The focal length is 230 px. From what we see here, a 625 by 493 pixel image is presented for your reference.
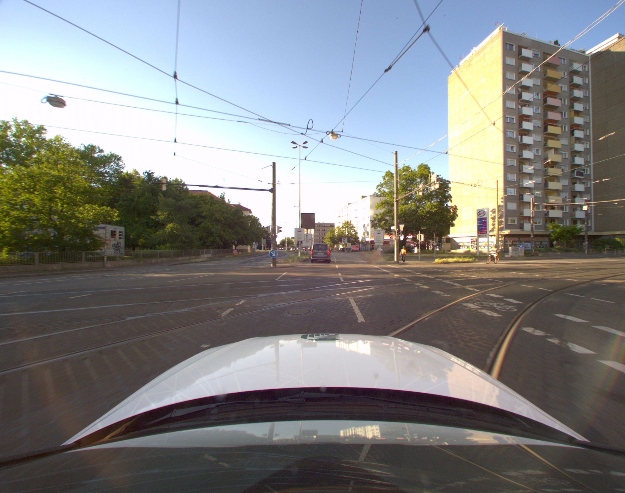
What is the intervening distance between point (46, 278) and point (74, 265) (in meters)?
5.79

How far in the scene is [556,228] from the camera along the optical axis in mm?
41936

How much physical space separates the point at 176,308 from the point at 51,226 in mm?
19464

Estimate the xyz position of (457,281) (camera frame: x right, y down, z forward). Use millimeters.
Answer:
(6372, 1624, 10634)

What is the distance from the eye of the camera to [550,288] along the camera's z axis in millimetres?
8640

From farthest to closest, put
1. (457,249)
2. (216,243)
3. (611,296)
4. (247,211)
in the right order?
1. (247,211)
2. (457,249)
3. (216,243)
4. (611,296)

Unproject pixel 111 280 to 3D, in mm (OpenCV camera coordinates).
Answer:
(-10483, 1780, 11924)

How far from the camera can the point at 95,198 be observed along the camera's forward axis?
19007 millimetres

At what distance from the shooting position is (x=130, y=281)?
1164 centimetres

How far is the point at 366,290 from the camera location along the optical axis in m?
8.45

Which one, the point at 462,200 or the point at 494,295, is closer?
the point at 494,295

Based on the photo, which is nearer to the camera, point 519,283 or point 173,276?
point 519,283

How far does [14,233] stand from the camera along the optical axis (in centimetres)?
1553

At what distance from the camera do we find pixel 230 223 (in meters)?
43.9

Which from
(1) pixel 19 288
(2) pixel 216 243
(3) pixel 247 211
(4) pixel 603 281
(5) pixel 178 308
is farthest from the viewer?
(3) pixel 247 211

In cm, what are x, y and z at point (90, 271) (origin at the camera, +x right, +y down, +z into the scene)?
(-1685, 196, 1737)

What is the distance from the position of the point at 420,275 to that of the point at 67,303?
46.6 ft

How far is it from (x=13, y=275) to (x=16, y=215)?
5.02 metres

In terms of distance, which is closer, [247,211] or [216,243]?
[216,243]

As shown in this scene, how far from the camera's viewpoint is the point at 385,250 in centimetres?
4840

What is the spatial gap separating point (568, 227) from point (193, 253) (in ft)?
203

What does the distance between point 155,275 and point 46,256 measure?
42.1 ft

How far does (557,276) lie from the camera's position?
12.1 metres
